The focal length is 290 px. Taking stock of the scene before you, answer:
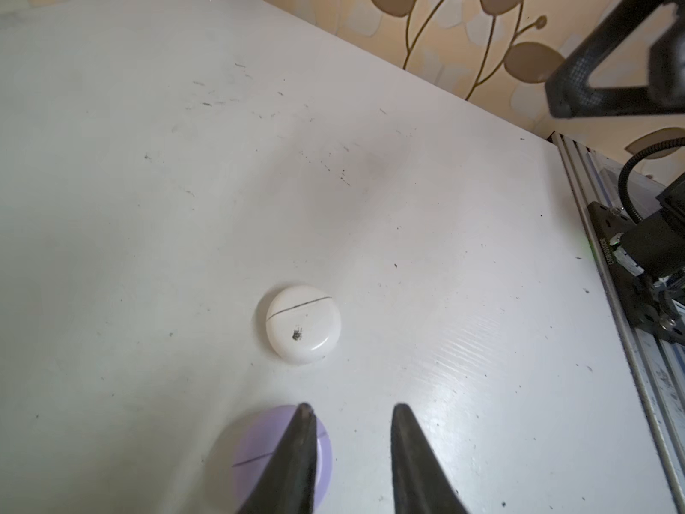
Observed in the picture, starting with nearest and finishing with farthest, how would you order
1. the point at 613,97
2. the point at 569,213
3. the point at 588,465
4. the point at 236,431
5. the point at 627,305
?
the point at 613,97 < the point at 236,431 < the point at 588,465 < the point at 627,305 < the point at 569,213

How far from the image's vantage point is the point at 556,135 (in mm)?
546

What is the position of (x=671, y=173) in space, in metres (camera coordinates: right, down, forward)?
(0.652, -0.155, 0.534)

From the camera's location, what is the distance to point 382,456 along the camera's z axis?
17.4 centimetres

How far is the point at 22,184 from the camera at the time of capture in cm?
21.4

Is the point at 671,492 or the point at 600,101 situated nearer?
the point at 600,101

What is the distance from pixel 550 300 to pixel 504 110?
437mm

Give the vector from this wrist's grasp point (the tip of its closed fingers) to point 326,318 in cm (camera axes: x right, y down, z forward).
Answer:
(-1.4, -1.3, 9.7)

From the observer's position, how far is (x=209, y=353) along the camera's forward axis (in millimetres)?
182

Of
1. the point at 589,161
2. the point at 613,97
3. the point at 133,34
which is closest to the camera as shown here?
the point at 613,97

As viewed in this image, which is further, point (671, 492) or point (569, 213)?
point (569, 213)

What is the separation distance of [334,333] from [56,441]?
0.473 ft

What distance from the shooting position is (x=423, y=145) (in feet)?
1.270

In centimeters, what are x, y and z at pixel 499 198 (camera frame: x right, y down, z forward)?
(20.6, -7.2, 36.5)

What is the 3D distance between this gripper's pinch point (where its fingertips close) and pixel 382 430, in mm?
104

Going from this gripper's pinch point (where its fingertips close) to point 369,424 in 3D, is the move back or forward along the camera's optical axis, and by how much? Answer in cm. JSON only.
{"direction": "forward", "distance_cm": 8.8}

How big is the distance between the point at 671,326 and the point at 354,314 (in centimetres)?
34.5

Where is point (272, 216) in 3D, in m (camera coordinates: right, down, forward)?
(-0.061, -0.033, 0.254)

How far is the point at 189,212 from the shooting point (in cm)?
23.6

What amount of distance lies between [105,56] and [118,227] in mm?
227

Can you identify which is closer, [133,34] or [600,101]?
[600,101]

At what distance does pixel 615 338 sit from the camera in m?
0.278

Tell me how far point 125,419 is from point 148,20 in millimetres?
449

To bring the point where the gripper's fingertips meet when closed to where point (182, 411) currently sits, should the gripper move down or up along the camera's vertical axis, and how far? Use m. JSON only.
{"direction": "down", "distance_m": 0.029}

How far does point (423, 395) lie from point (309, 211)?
17.0cm

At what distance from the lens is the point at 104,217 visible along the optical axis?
0.707 ft

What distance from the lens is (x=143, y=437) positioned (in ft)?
0.504
